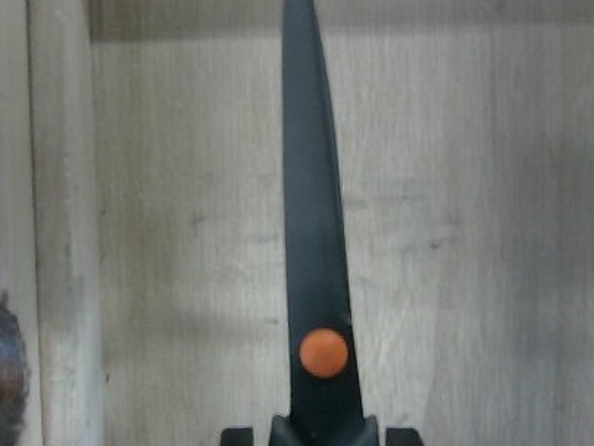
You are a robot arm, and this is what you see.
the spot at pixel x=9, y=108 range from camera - 170 mm
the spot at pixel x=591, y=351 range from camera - 243 mm
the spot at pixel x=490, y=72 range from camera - 238 mm
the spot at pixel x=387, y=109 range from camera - 235 mm
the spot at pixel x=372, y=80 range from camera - 234 mm
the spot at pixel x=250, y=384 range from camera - 233 mm
